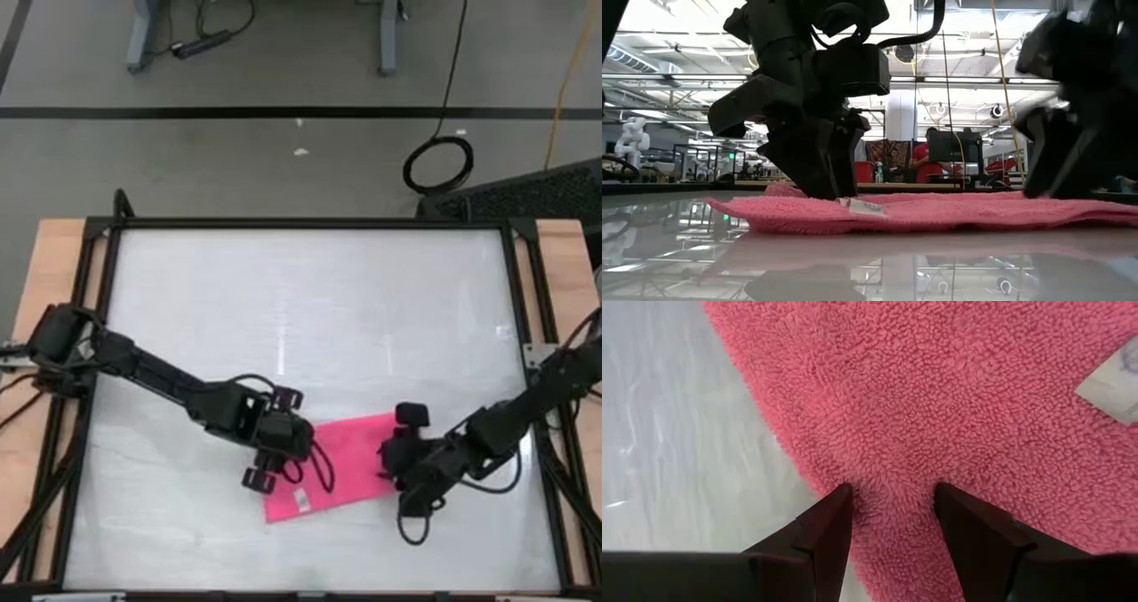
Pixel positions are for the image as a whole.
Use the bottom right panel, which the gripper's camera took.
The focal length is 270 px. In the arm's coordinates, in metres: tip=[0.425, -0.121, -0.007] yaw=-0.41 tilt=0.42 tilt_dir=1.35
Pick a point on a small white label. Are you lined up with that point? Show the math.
Small white label: at (1115, 378)
Where the gripper would land: (897, 501)
Offset right in the image ~ 0.077 m
Offset up in the image ~ 0.044 m
Image right, in the arm's axes = (cos(yaw), sin(yaw)) = (cos(-0.41), sin(-0.41)) = (0.917, -0.399)
Image up, in the arm's axes = (-sin(yaw), cos(yaw)) = (0.399, 0.917)
Move = offset right * image right + offset up * image up = 0.077 * (0.917, -0.399) + 0.044 * (0.399, 0.917) = (0.088, 0.010) m
New position = tip + move = (0.425, -0.121) + (0.088, 0.010) = (0.513, -0.111) m
Distance to move = sqrt(0.088**2 + 0.010**2) = 0.089 m
Lined up (within 0.02 m)? 0.089 >= 0.02, so no
